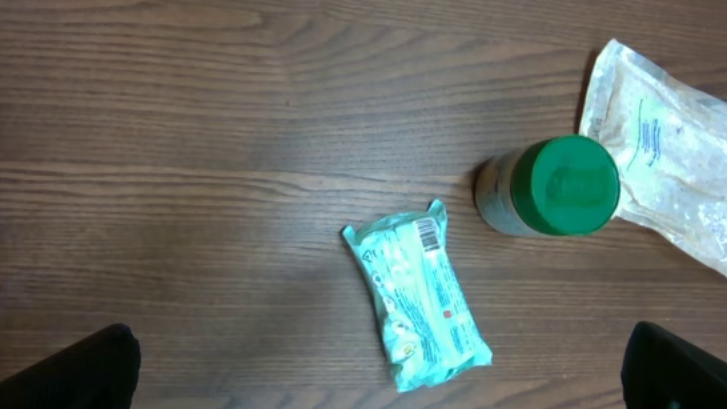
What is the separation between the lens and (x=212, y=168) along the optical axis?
316 millimetres

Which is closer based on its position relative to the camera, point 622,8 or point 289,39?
point 289,39

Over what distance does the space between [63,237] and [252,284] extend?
13.2cm

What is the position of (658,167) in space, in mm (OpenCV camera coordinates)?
(247, -31, 357)

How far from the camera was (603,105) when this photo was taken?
1.200 feet

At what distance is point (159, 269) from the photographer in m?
0.306

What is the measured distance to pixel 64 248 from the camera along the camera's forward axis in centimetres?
29.6

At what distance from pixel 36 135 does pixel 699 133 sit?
52.2cm

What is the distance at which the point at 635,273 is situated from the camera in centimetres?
37.6

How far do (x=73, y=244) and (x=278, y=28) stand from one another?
214 mm

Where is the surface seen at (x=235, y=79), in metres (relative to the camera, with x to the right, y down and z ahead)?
(-0.096, -0.094, 0.323)

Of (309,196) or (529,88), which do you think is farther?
(529,88)

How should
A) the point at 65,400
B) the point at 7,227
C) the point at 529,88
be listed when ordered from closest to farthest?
the point at 65,400, the point at 7,227, the point at 529,88

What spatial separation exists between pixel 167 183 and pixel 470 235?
23.5 centimetres

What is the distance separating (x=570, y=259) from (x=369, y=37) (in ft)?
0.817

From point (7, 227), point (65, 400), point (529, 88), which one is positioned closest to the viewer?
point (65, 400)

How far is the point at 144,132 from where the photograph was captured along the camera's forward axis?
0.309 metres

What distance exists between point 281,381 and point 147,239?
14.1 centimetres

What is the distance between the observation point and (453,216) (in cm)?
34.8

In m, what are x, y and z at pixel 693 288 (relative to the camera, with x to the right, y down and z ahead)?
(0.298, 0.076, 0.387)

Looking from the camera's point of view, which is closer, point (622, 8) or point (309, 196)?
point (309, 196)

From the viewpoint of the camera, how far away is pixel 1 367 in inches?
11.26

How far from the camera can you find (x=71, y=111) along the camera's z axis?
11.85 inches
